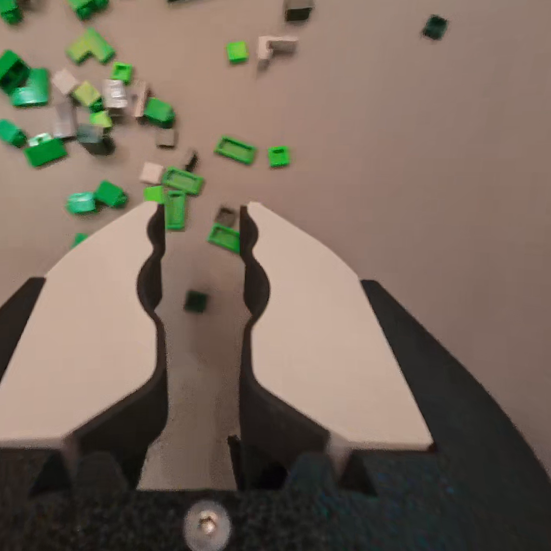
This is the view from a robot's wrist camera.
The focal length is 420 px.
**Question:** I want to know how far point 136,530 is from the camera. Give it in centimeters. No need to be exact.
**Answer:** Approx. 5 cm

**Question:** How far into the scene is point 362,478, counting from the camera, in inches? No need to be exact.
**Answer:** Approx. 3 in

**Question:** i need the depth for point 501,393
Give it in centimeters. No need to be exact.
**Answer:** Approx. 18 cm

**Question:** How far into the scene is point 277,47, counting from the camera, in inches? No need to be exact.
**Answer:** Approx. 7 in

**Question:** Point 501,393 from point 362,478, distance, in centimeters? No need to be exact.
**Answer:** Approx. 14 cm

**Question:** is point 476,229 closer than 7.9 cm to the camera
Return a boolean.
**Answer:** False

